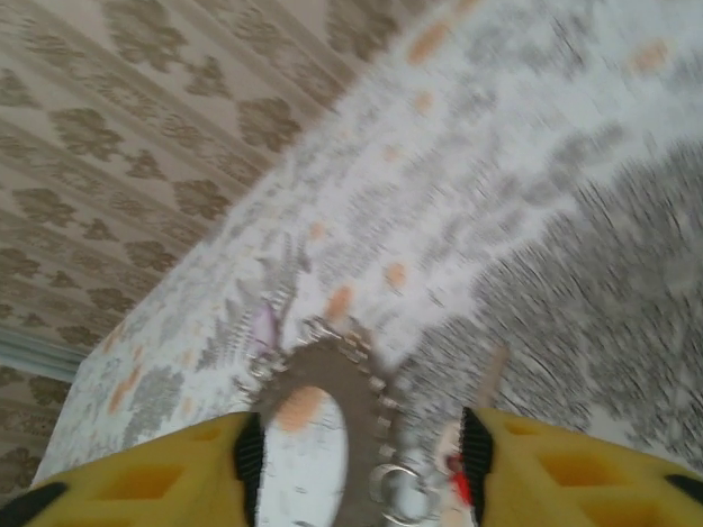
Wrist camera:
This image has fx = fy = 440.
Input: So how far away from us is the point at (277, 256) in this picture? Round it. Answer in a sentence.
Output: The camera sees the point at (277, 256) at a depth of 36 cm.
Input: I need to know if the point at (206, 100) is closer than 20 cm to the camera. (yes/no)
Output: No.
Input: Depth of the point at (269, 18) from the viewer? Round it. Answer in a sentence.
Output: From the viewpoint of this photo, the point at (269, 18) is 39 cm away.
Input: Estimate how far from the lens the point at (101, 192) is. Round it. Answer in a sentence.
Output: The estimated depth of the point at (101, 192) from the camera is 54 cm.
Input: For my depth test, please say which of the point at (223, 34) and the point at (591, 326) is the farther object. Answer in a sentence.
Output: Between the point at (591, 326) and the point at (223, 34), the one that lies farther from the camera is the point at (223, 34).
